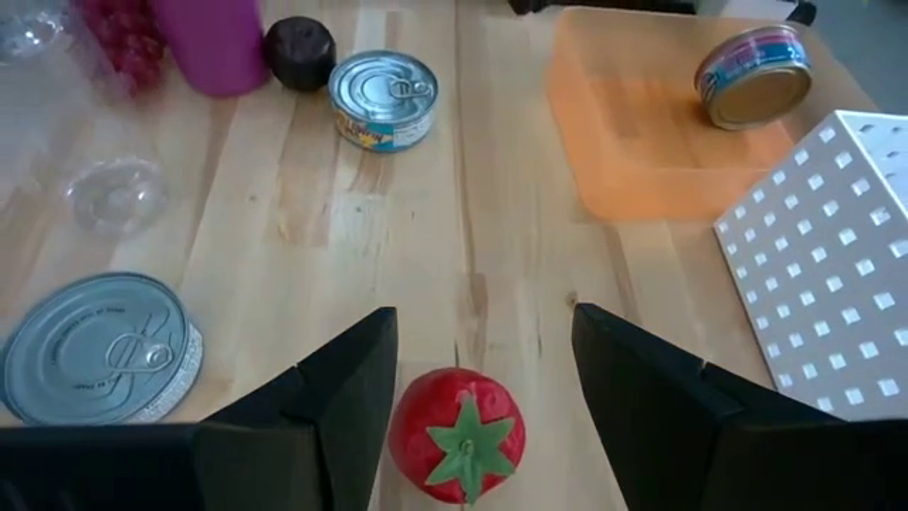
In the tool frame, the up-or-down offset from the tool line to the red toy tomato is 95 millimetres down.
Centering the tool tip on the red toy tomato calls for a sideways translation of 7 millimetres to the left.
The approach-axis offset between the TCP and the red toy tomato is 72 millimetres.
